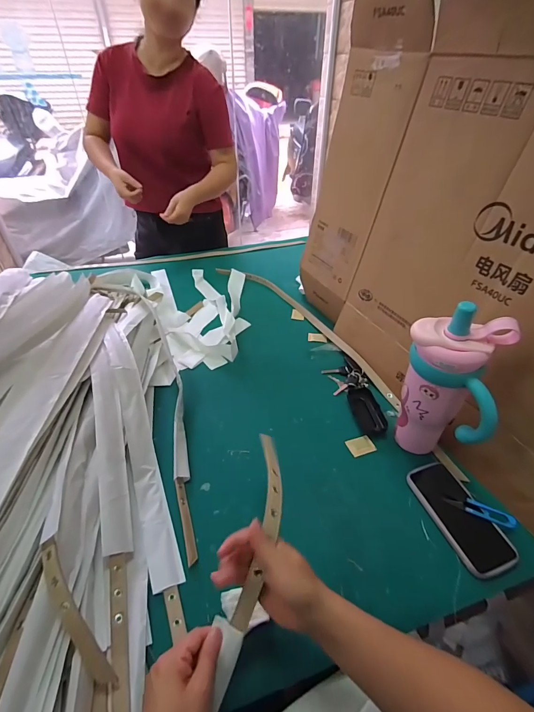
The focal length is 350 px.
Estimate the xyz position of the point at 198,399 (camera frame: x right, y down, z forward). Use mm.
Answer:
(-147, 95, 753)

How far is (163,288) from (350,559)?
0.86m

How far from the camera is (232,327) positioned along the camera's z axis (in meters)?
0.92

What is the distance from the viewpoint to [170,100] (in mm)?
1107

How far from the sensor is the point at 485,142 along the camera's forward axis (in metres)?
0.55

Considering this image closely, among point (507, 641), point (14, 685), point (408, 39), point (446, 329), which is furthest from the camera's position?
point (507, 641)

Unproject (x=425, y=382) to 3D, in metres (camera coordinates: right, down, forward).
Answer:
(0.243, 0.041, 0.533)

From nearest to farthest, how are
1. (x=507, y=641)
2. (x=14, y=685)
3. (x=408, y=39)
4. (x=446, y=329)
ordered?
(x=14, y=685)
(x=446, y=329)
(x=408, y=39)
(x=507, y=641)

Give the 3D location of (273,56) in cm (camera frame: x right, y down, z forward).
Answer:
(4.4, -191.8, 223.2)

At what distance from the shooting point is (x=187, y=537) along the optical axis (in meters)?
0.53

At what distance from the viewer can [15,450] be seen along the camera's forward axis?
18.02 inches

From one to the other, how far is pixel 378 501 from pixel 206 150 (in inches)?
47.64

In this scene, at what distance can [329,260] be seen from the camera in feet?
2.97

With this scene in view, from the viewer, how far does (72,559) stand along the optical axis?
1.427 feet

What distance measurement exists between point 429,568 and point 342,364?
44.6cm

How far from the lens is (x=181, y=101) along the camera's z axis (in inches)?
43.33

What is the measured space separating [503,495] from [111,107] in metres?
1.50

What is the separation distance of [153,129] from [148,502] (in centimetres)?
116.0

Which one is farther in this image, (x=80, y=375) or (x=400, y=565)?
(x=80, y=375)

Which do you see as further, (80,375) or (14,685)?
(80,375)

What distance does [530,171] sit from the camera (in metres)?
0.50

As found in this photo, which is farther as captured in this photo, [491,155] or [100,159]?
[100,159]

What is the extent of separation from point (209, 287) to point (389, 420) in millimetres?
696
